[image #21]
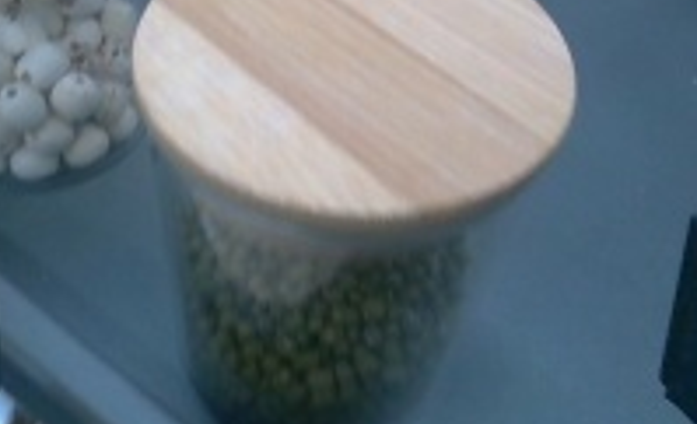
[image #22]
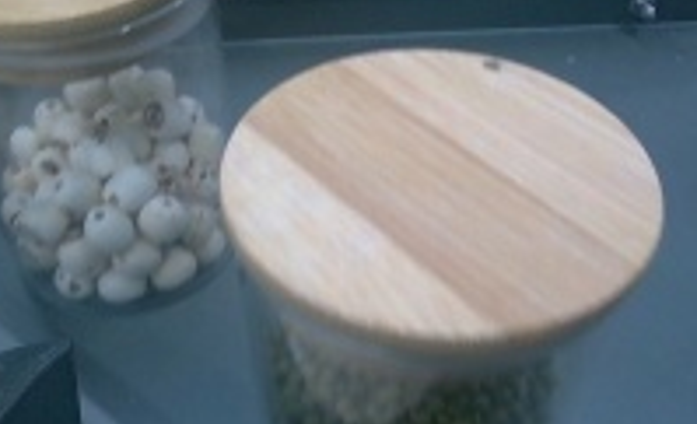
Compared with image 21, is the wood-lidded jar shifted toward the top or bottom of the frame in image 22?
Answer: bottom
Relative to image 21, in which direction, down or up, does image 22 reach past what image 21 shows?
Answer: up
